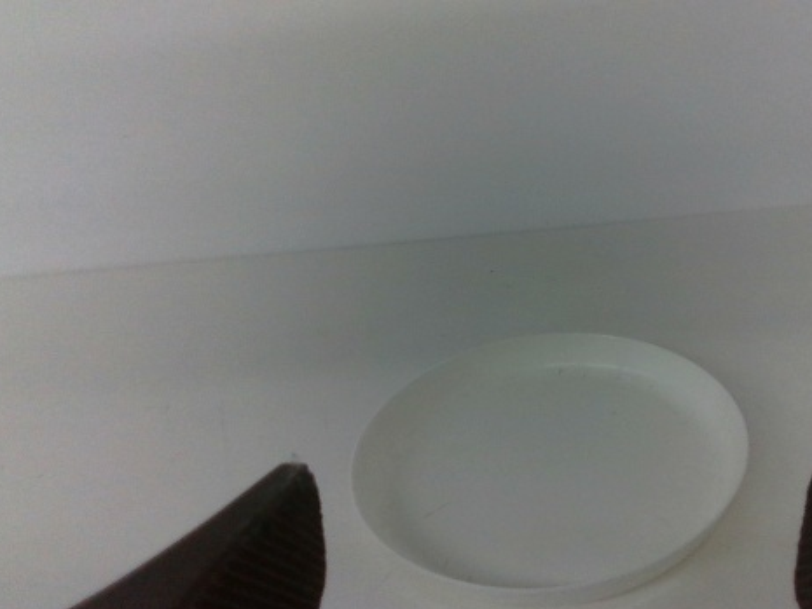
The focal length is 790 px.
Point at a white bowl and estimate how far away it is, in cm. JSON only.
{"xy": [550, 458], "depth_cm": 38.2}
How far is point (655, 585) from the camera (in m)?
0.31
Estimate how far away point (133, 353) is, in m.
0.53
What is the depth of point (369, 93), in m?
0.60
